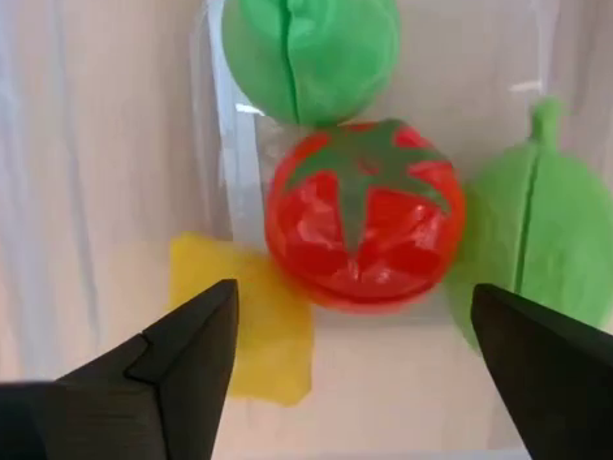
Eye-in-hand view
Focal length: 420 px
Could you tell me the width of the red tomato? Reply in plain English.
The span of the red tomato from edge to edge is 4.6 centimetres.
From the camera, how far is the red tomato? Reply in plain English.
The image puts the red tomato at a depth of 8.9 centimetres.
